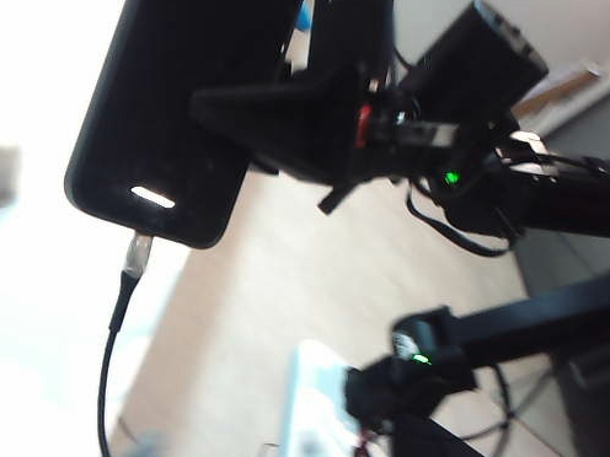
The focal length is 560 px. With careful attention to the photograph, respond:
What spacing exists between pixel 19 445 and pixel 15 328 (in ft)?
0.257

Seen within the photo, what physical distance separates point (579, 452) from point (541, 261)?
1243 mm

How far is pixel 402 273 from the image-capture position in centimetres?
285.1

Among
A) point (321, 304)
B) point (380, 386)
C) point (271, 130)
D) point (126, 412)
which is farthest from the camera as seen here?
point (321, 304)

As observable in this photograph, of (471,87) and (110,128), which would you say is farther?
(471,87)

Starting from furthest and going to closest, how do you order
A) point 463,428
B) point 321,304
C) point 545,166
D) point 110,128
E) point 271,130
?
1. point 463,428
2. point 321,304
3. point 545,166
4. point 271,130
5. point 110,128

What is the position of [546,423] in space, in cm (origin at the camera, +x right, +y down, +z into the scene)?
(137.7, 111.4, 325.7)

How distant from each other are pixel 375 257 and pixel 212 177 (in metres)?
2.503

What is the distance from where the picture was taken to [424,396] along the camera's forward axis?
548 mm

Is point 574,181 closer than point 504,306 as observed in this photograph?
Yes

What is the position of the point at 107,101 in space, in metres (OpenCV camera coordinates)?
(-0.076, -0.049, 0.213)

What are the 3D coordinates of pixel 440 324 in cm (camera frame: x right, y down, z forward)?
(13.4, 9.6, 55.8)

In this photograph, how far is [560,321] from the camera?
549 millimetres

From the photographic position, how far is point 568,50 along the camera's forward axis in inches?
127.58

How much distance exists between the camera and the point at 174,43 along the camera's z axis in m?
0.225

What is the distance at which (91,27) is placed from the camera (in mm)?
635

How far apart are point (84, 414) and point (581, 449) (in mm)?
3695

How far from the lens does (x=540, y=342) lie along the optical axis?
552 millimetres

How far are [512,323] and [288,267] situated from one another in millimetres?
1564

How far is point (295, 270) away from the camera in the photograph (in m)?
2.116

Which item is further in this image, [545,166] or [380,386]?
[380,386]

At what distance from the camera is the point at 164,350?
1.440 m

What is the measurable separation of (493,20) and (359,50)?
0.085 m
